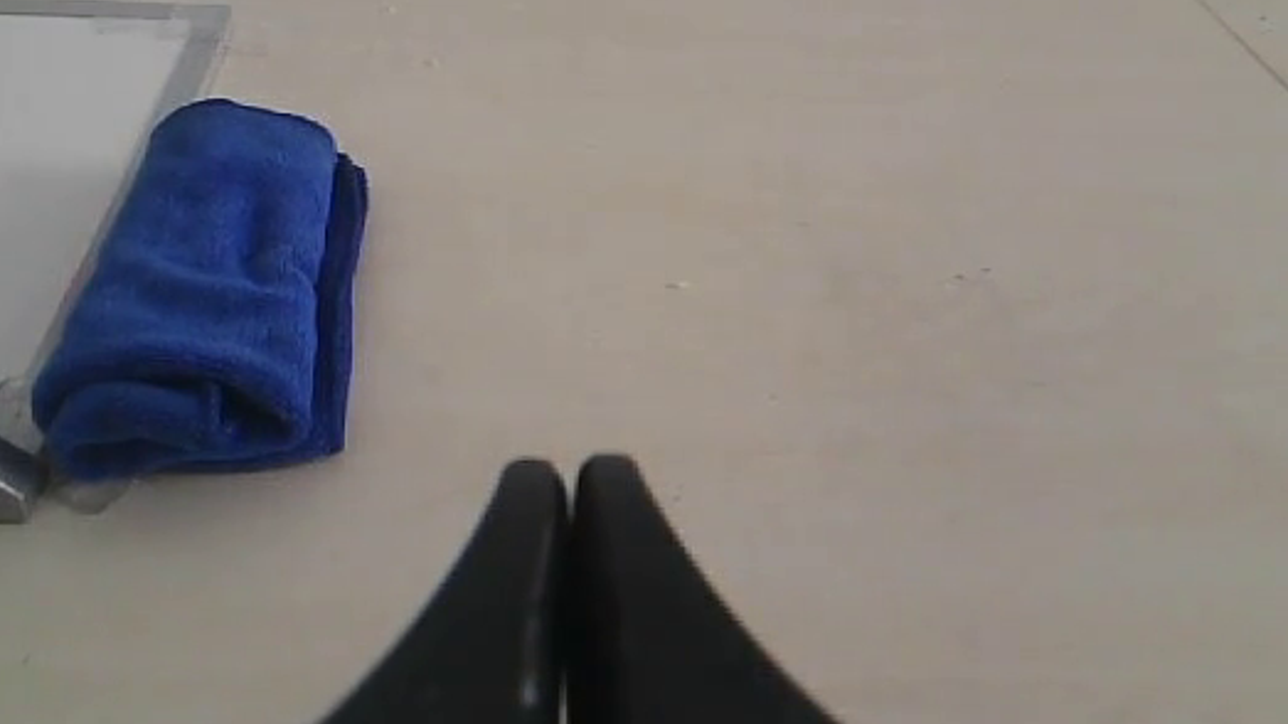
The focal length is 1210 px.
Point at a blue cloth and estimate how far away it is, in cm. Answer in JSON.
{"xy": [200, 355], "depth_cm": 32.6}
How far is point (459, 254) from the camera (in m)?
0.436
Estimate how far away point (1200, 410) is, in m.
0.386
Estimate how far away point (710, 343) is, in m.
0.404
